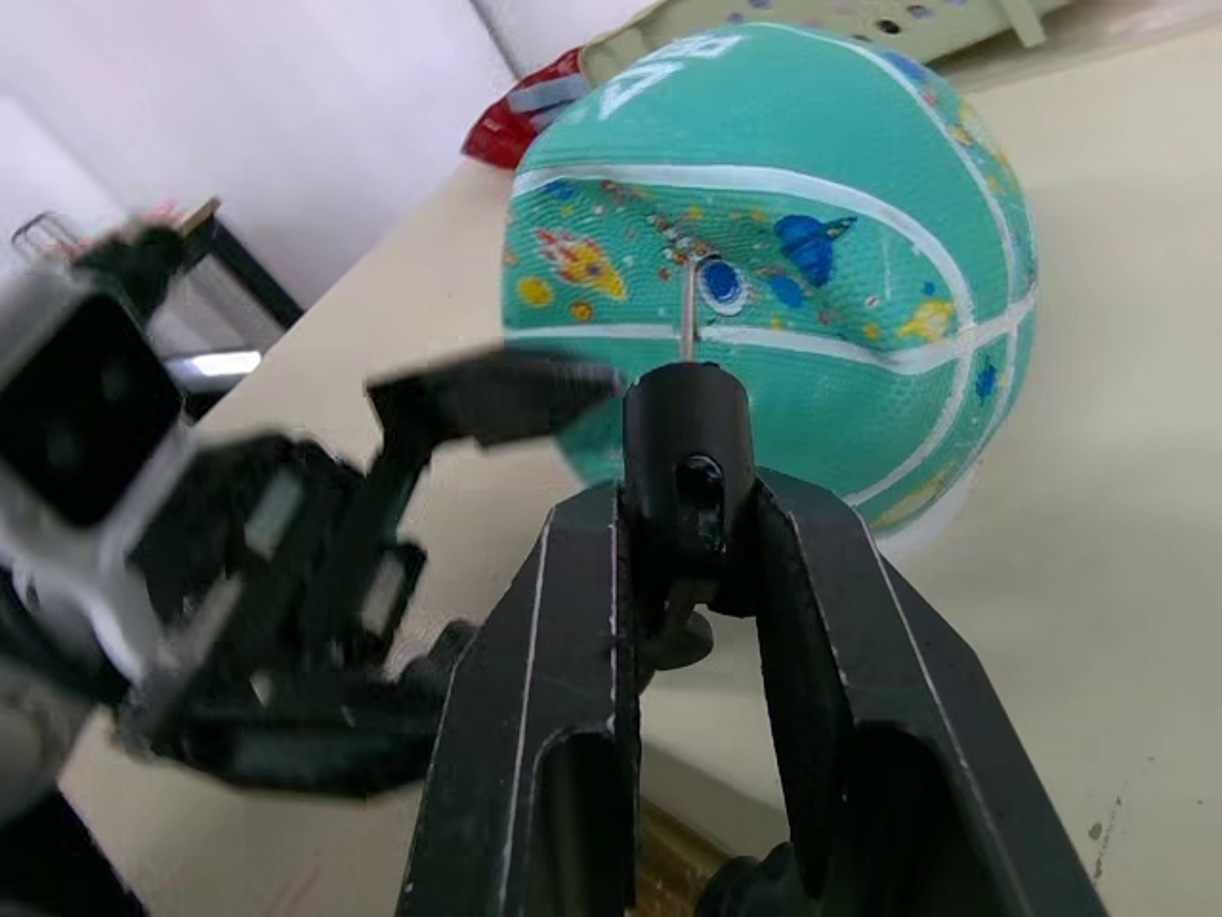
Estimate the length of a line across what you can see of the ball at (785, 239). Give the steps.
Physical size ≈ 15.2 cm
Edges: (557, 120), (1026, 365)
Size in pixels = √((1026 − 557)² + (365 − 120)²) = 529 px
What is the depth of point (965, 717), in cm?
6.0
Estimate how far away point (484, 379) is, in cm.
19.4
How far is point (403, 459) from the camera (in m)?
0.205
